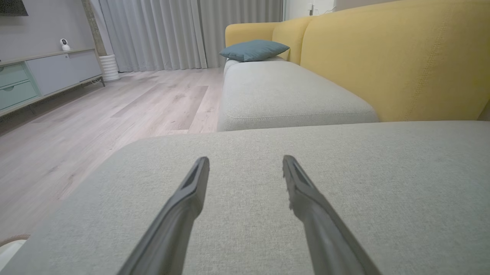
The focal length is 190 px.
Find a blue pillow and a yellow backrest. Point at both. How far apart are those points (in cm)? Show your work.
Blue pillow: pixel (255, 50), depth ≈ 156.4 cm
Yellow backrest: pixel (400, 50), depth ≈ 57.4 cm
Gap across the image ≈ 64.5 cm
Depth gap = 156.4 - 57.4 = 99.0 cm
Distance = √(gap across the image² + depth gap²) = √(64.5² + 99.0²) = 118.2 cm
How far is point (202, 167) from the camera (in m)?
0.09
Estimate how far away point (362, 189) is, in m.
0.25
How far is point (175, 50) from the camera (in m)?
3.34
